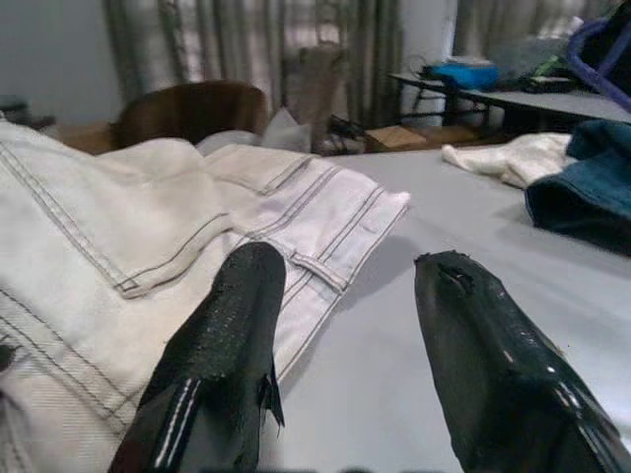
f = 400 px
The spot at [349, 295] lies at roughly 13in from the camera.
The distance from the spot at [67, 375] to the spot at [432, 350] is 5in.
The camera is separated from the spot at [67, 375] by 5in.
